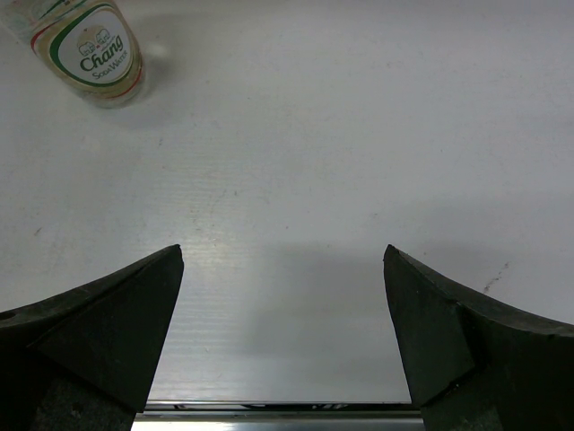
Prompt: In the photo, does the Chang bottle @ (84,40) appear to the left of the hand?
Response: yes

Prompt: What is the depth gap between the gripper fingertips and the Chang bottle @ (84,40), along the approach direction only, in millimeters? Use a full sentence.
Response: The gripper's remaining advance to be level with the Chang bottle @ (84,40) is 141mm.

